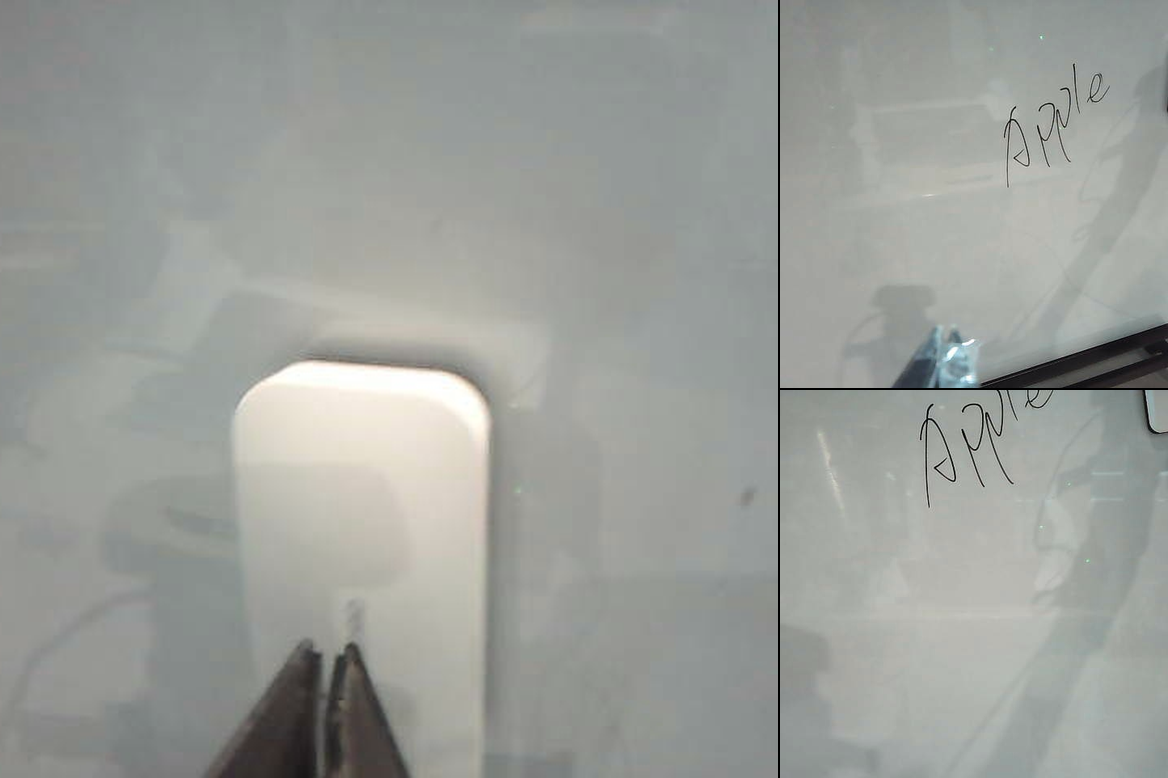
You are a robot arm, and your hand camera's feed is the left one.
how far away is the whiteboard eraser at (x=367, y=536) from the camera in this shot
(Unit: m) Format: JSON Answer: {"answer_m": 0.180}
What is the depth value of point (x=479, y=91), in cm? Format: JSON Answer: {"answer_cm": 15.7}
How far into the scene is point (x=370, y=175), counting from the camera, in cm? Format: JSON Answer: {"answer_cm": 17.0}
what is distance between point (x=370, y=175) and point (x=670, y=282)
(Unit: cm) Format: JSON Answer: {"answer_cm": 7.2}
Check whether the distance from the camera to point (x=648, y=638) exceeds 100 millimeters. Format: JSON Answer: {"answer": true}
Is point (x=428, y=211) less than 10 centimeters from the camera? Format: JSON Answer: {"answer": false}
